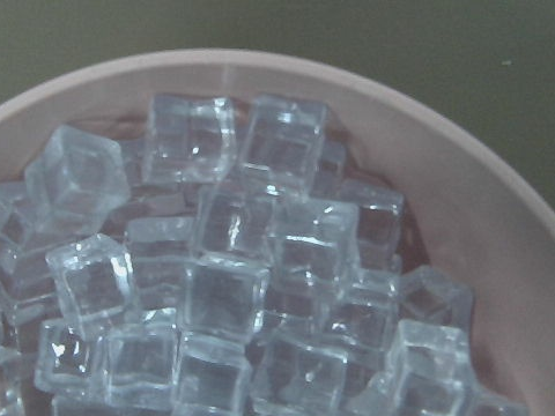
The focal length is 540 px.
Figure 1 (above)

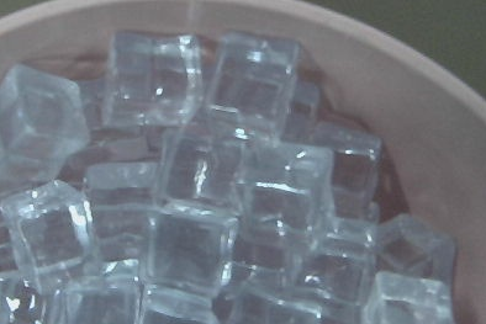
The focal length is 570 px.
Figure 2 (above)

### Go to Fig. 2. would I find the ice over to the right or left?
left

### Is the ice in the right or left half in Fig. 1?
left

